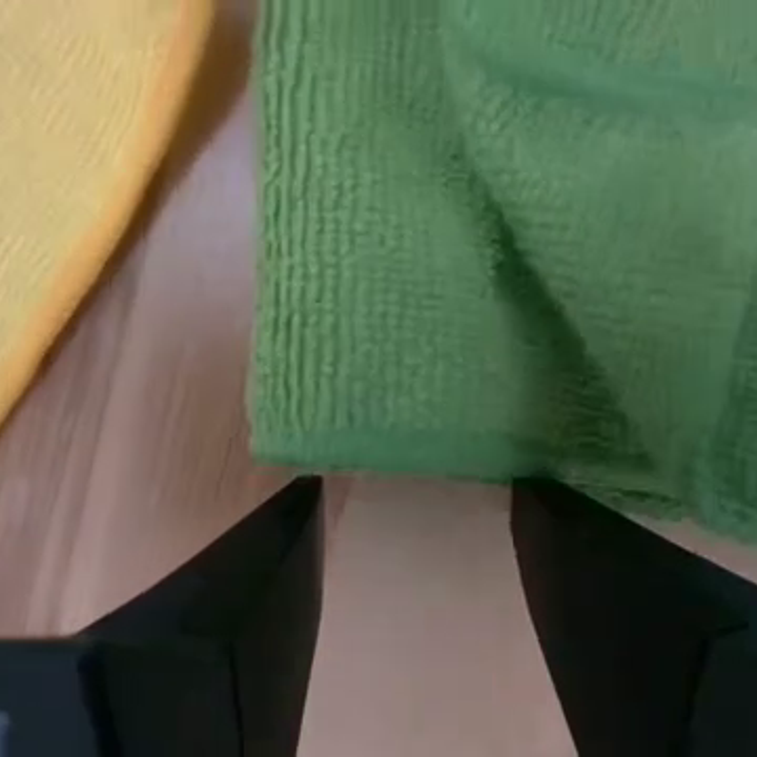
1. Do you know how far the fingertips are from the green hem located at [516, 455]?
Estimated at 1.8 centimeters.
